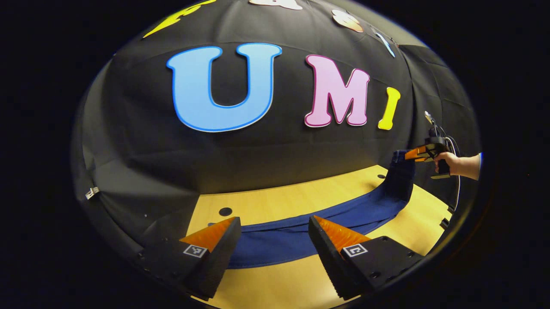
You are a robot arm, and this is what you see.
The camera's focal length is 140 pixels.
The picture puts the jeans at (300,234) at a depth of 36.1 centimeters.
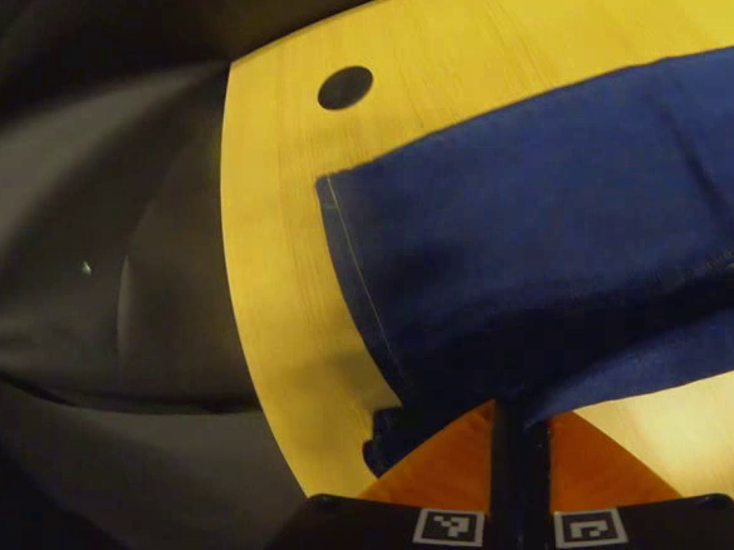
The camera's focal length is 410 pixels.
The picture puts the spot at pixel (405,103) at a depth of 28.9 centimeters.
